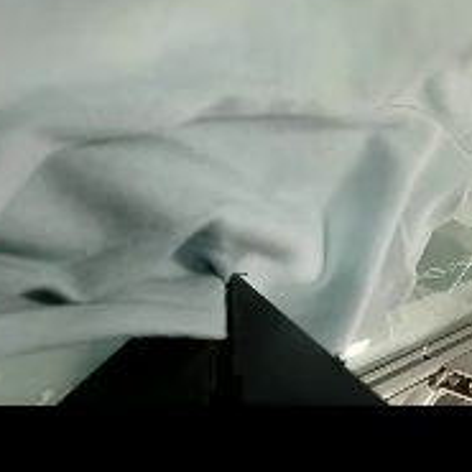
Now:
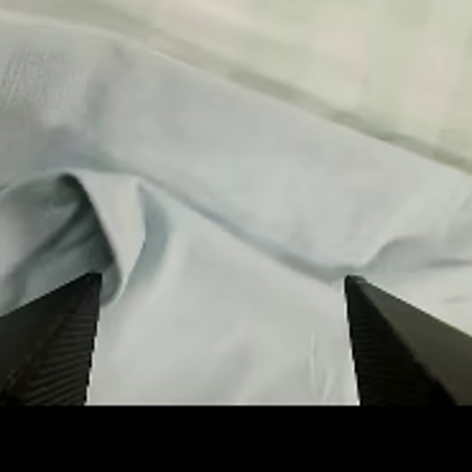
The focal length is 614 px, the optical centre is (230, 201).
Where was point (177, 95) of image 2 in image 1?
out of view
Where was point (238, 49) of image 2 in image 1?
out of view
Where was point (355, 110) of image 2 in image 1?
out of view
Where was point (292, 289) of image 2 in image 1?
out of view
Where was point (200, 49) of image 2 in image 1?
out of view
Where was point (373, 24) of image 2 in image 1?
out of view
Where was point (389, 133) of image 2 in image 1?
out of view
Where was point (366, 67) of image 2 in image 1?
out of view
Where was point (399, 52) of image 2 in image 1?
out of view
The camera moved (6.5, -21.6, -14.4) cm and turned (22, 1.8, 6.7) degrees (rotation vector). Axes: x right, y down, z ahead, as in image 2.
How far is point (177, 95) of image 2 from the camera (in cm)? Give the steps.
In image 1: out of view, so can't triangulate
Estimated depth ≈ 22.5 cm
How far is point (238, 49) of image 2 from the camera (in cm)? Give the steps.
In image 1: out of view, so can't triangulate
Estimated depth ≈ 23.8 cm
